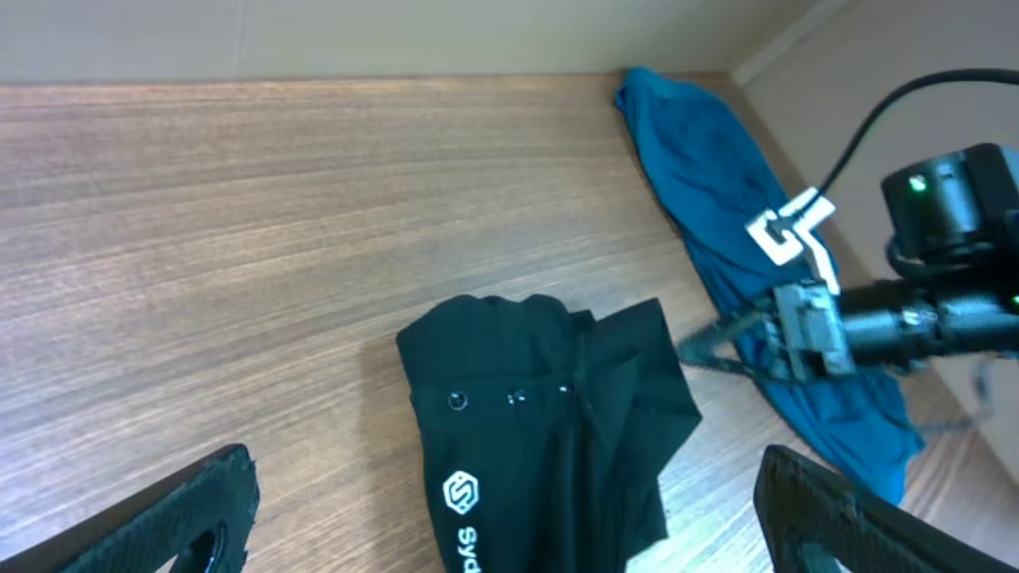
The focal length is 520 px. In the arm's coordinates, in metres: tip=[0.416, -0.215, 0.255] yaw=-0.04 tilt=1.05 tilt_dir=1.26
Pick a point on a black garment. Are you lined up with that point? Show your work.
Black garment: pixel (558, 411)
Spot straight below the gripper: (315, 548)
Offset right in the image ≈ 0.142 m
Offset up in the image ≈ 0.091 m
Image right, in the arm's axes = (cos(yaw), sin(yaw)) = (cos(-0.04), sin(-0.04)) = (0.999, -0.040)
Image up, in the arm's axes = (-sin(yaw), cos(yaw)) = (0.040, 0.999)
Move = offset right · image right + offset up · image up = 0.142 · (0.999, -0.040) + 0.091 · (0.040, 0.999) = (0.145, 0.085) m
Target = tip + move = (0.416, -0.215) + (0.145, 0.085) = (0.561, -0.130) m
Distance to move = √(0.145² + 0.085²) = 0.168 m
Lined up (within 0.02 m)? 0.168 ≥ 0.02, so no
